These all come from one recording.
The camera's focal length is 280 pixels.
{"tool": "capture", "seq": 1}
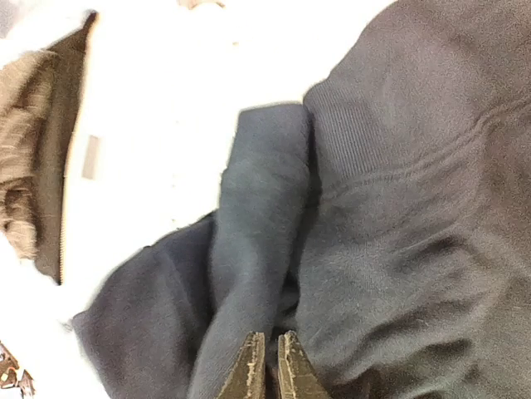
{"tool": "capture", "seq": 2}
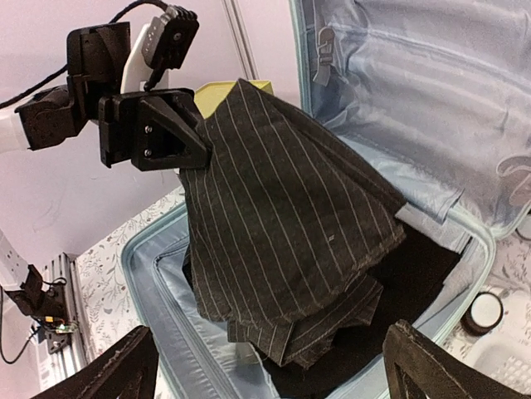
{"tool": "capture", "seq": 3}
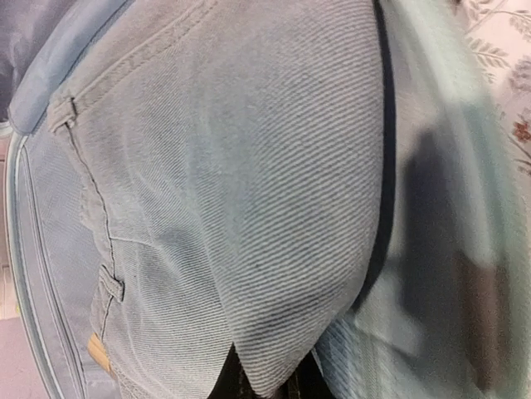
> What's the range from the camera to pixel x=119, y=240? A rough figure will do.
approx. 172 mm
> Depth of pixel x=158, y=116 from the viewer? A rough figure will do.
approx. 130 mm
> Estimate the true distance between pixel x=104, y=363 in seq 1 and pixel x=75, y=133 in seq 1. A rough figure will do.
approx. 153 mm
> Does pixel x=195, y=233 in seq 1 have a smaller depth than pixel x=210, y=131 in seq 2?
yes
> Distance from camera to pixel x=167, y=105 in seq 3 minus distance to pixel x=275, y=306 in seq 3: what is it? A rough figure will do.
approx. 53 mm
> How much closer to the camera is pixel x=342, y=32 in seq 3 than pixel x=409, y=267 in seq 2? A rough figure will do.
217 mm
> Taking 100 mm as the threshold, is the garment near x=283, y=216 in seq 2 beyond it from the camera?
yes
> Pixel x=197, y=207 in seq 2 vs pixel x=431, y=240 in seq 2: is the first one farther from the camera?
no
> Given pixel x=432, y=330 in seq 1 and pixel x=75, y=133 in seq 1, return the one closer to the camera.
pixel x=432, y=330 in seq 1
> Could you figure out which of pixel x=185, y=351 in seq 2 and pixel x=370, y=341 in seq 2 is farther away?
pixel x=185, y=351 in seq 2
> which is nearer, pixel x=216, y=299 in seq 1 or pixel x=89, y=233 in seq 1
pixel x=216, y=299 in seq 1
